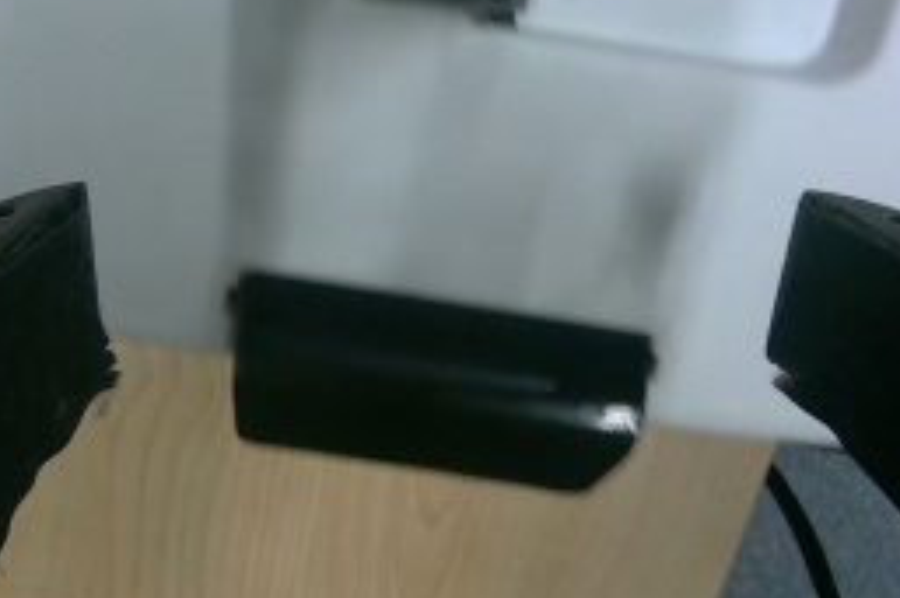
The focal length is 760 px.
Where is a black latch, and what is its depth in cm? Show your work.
Pixel: (435, 382)
Edge pixels: (234, 353), (643, 417)
Apparent size = √((643 - 234)² + (417 - 353)²) = 414 px
Real size ≈ 6.8 cm
Distance from the camera = focal length × real size / apparent size = 760 × 6.8 / 414 = 12.5 cm
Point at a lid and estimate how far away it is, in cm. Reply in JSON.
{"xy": [148, 40], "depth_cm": 11.8}
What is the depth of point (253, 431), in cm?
13.4
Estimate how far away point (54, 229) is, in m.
0.08
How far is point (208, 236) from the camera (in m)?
0.13
